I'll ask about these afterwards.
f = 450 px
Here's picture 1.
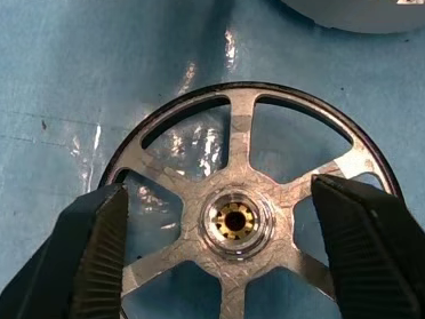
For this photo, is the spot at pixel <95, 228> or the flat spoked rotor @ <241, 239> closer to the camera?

the spot at pixel <95, 228>

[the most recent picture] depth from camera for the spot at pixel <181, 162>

148 millimeters

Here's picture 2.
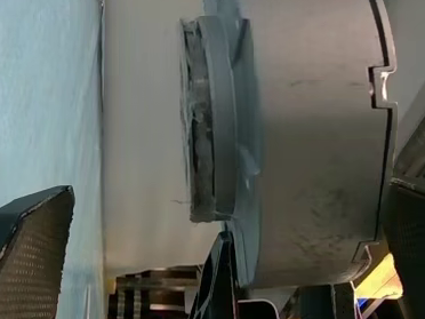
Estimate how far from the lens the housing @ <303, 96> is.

89 millimeters

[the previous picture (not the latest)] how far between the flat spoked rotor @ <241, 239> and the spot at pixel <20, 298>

57 millimeters

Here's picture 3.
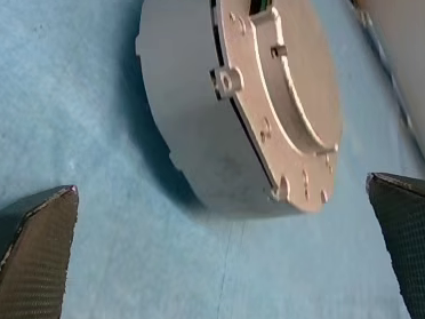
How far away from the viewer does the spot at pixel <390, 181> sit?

100 millimeters

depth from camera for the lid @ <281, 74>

140 millimeters

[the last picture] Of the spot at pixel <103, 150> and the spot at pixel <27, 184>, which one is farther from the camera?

the spot at pixel <103, 150>

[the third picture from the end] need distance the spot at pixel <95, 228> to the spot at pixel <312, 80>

107 millimeters

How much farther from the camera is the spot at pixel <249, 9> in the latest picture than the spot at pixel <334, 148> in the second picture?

53 millimeters

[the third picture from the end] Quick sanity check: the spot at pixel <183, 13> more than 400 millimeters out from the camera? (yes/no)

no

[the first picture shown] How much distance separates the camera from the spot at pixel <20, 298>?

66 millimeters

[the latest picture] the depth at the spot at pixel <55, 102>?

122 millimeters

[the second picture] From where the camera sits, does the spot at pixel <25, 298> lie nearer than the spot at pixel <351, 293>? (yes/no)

yes

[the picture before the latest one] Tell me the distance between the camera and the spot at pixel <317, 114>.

89 millimeters

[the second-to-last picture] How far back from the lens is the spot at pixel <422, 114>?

858 millimeters

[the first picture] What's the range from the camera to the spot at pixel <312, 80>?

160 millimeters

